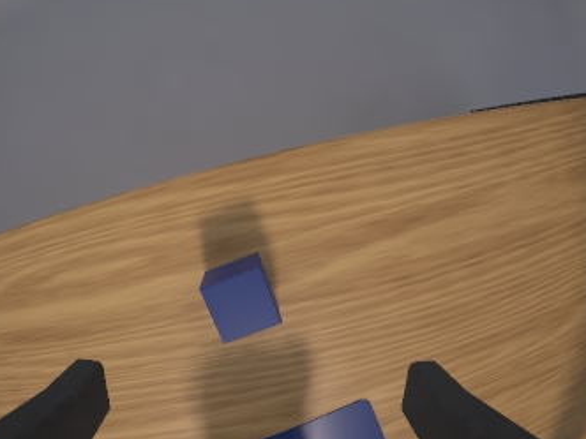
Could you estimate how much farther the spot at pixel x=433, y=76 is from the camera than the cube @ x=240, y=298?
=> About 691mm
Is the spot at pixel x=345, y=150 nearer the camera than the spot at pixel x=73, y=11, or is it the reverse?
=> The spot at pixel x=345, y=150
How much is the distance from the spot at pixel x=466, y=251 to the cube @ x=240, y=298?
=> About 168mm
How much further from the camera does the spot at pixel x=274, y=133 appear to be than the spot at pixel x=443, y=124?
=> About 630mm
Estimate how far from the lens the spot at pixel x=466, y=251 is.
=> About 272mm
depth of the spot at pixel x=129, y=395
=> About 258mm
